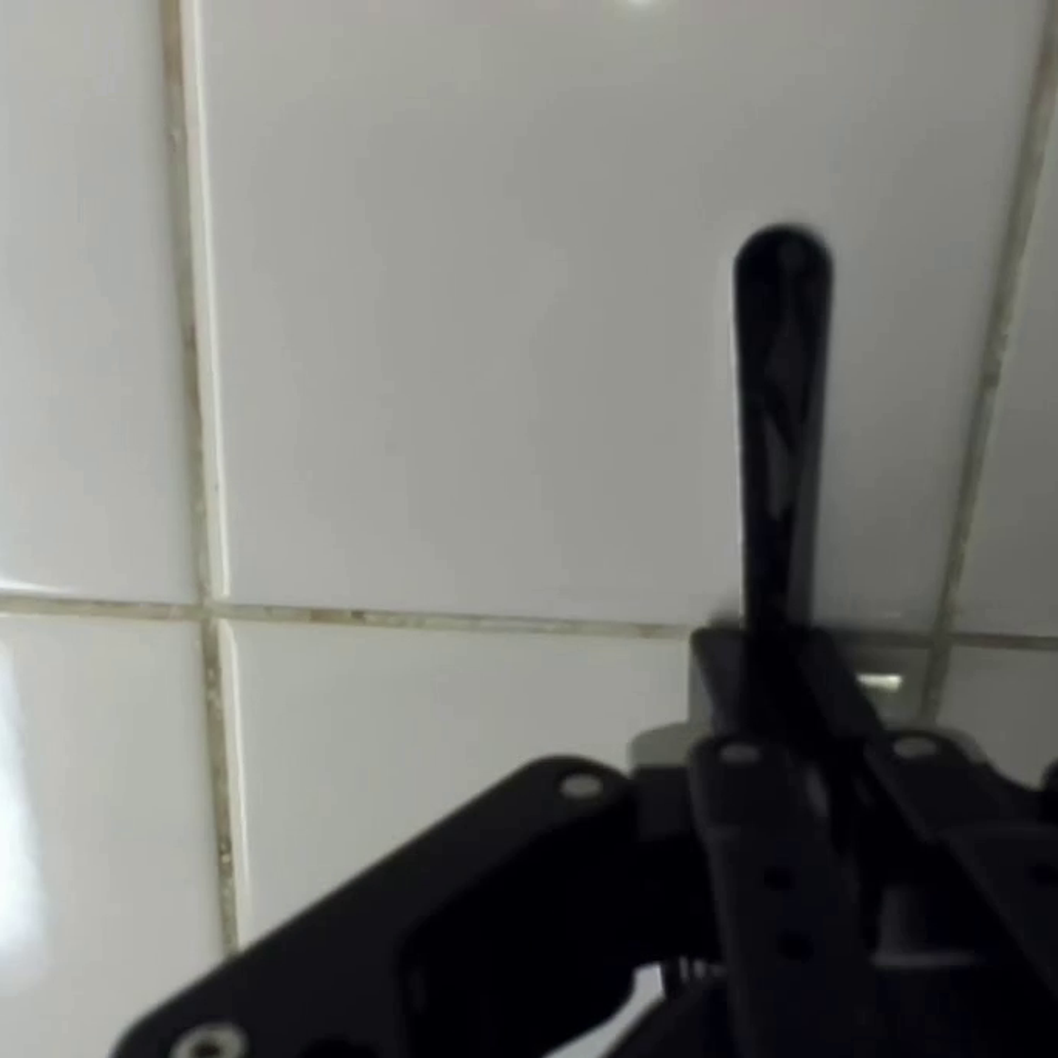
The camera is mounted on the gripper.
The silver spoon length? 2.2 in.
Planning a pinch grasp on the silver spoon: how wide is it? 0.4 in.
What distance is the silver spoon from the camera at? 6.1 in.
